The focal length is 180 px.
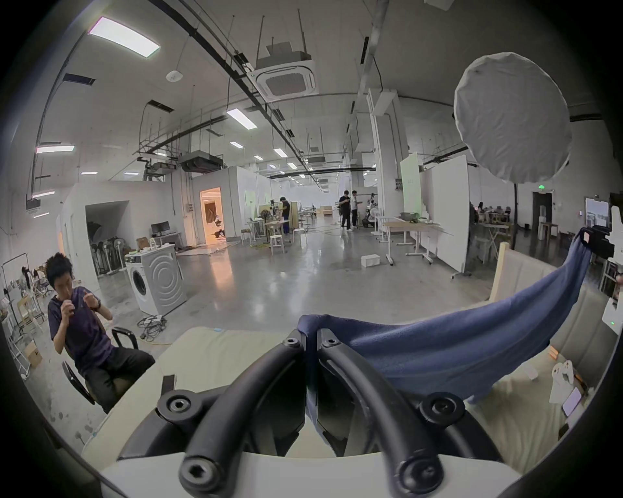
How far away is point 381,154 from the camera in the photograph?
16.341 feet

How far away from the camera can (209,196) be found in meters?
6.401

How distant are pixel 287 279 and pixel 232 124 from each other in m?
5.828

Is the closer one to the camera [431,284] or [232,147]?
[431,284]

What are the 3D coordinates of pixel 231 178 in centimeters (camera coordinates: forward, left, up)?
(616.7, 300.9, 266.8)

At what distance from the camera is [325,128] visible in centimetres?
623.8

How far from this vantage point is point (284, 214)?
246.51 inches

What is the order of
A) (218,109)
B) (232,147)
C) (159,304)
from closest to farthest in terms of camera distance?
(159,304) < (218,109) < (232,147)

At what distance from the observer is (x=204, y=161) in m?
5.290

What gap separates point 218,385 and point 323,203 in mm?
6881

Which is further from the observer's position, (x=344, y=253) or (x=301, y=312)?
(x=344, y=253)

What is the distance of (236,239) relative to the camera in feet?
21.653

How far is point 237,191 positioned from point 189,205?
210.0 centimetres

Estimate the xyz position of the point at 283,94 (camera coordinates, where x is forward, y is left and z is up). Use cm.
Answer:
(252.5, 51.4, 278.0)

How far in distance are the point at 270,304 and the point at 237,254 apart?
308.4cm

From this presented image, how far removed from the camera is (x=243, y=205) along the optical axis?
6515 mm

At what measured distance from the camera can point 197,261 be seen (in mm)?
4473

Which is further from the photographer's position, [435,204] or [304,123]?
[304,123]

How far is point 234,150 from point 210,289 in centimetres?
609.3

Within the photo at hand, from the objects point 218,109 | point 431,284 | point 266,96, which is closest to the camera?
point 431,284

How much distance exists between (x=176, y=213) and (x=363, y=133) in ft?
24.876

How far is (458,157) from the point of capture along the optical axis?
1.898m

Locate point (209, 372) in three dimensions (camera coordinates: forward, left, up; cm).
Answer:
(61.0, 44.4, -53.2)
